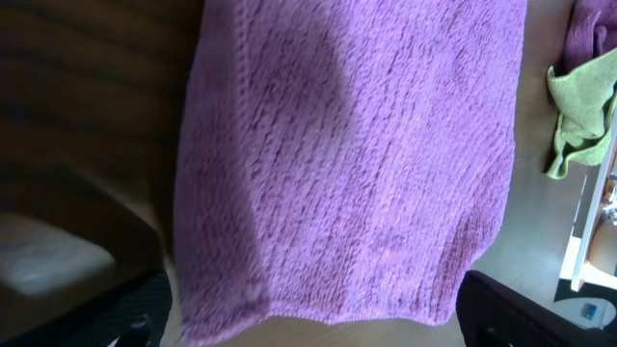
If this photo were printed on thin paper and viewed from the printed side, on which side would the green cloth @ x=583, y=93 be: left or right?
right

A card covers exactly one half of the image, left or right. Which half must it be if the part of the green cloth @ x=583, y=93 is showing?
left

